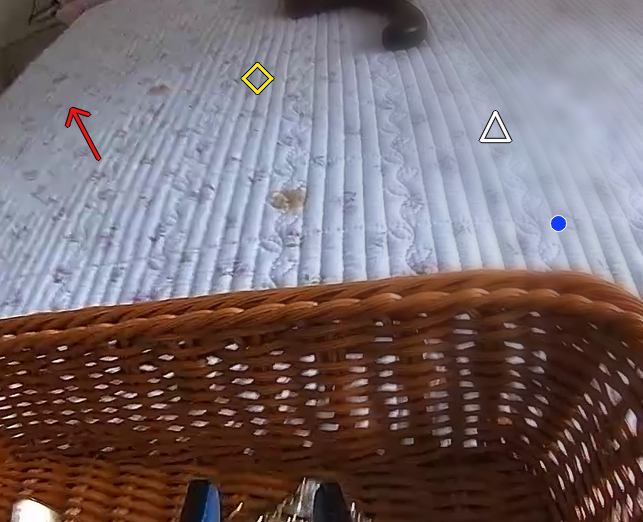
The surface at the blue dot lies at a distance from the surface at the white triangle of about 9 centimetres.
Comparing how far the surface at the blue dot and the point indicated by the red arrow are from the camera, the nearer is the surface at the blue dot.
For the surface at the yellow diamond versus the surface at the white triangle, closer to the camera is the surface at the white triangle.
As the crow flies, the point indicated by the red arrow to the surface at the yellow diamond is 20 centimetres.
